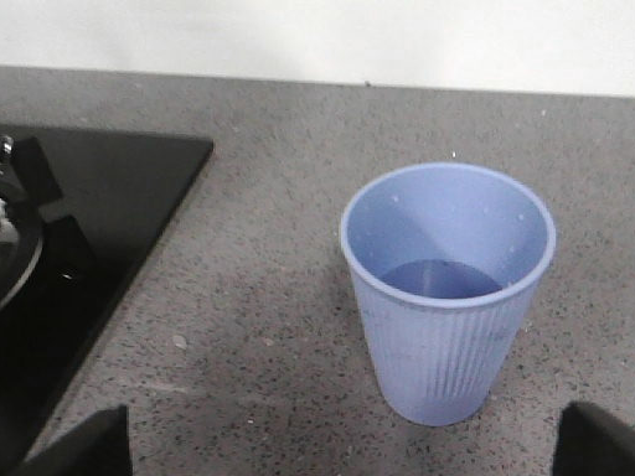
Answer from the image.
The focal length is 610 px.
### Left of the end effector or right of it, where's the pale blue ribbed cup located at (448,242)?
right

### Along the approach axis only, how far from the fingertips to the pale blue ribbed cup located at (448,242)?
around 0.164m

